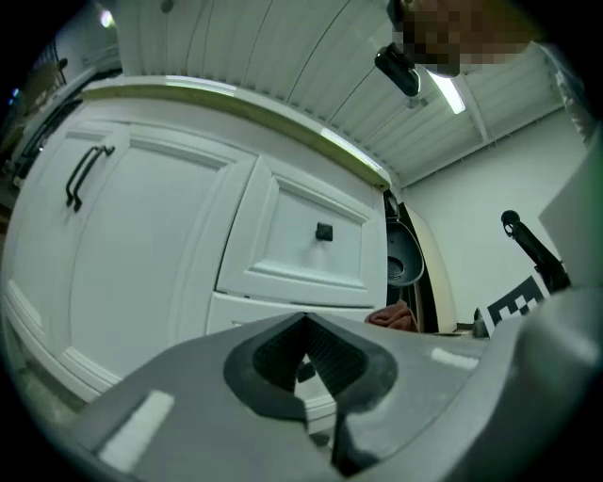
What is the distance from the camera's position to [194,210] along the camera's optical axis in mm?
168

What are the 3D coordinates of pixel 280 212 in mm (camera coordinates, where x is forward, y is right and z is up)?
(224, -35, 48)

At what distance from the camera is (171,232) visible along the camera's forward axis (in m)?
0.15

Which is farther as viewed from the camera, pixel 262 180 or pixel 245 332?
pixel 262 180

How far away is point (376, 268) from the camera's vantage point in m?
0.29

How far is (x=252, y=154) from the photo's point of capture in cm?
22.0

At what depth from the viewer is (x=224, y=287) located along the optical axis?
0.532 ft

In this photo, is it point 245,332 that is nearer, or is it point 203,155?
point 245,332

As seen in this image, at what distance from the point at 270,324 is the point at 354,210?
0.28 m

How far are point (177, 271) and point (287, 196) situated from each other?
7.80 inches

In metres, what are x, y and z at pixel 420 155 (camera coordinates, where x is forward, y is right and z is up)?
(1.838, 2.085, 1.526)

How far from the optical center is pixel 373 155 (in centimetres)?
218.7

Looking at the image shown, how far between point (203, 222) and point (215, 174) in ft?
0.27

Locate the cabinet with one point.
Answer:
[159,246]

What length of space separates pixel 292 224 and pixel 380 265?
0.23m

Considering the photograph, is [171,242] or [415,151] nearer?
[171,242]

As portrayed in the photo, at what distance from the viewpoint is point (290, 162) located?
255 millimetres

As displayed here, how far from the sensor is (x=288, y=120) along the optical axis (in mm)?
240
